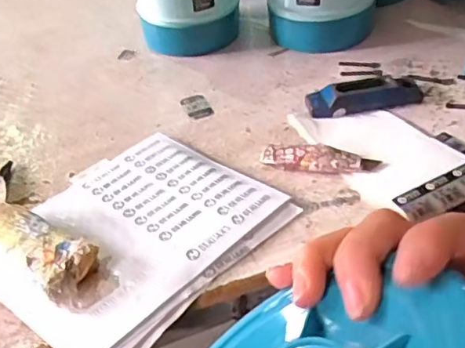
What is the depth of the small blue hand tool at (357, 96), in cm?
63.0
